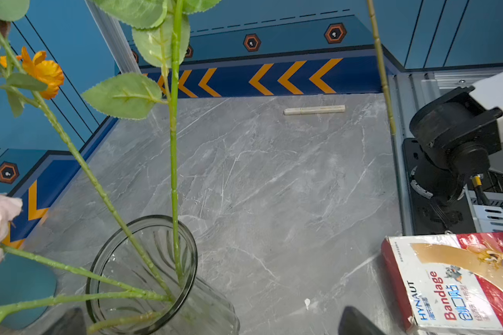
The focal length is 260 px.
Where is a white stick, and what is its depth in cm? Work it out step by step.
Location: (337, 108)
Opposite edges: (284, 112), (345, 108)
Apparent size = √((345 − 284)² + (112 − 108)²) = 61 px
Physical size ≈ 13.4 cm
Depth = focal length × physical size ÷ apparent size = 260 × 13.4 ÷ 61 = 57.1 cm
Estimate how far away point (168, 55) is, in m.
0.184
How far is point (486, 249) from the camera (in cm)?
31.0
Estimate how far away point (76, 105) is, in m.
0.714
